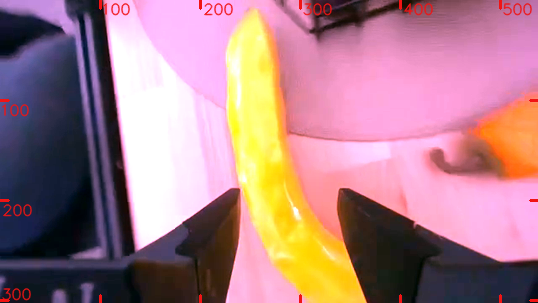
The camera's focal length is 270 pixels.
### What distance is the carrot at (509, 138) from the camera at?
4.6 inches

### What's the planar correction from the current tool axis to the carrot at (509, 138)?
right by 3.7 inches, then up by 0.8 inches

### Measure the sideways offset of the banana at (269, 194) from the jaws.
left by 0.4 inches

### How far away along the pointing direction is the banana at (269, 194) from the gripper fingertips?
1.1 inches

